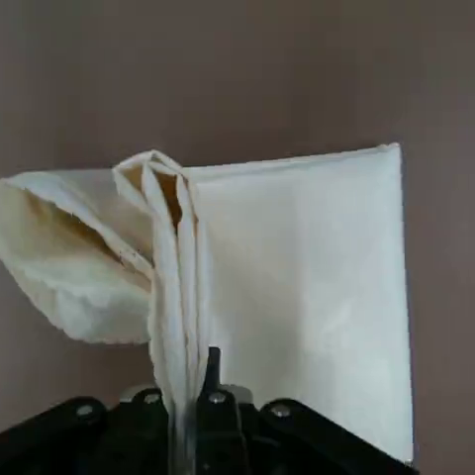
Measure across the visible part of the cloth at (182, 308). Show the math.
Actual span ≈ 25.2 cm
Endpoints: (44, 313), (406, 302)
Span in the image = sqrt((406 - 44)^2 + (313 - 302)^2) = 362 px
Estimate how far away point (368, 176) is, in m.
0.271
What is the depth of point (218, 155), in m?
0.278
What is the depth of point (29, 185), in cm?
20.8
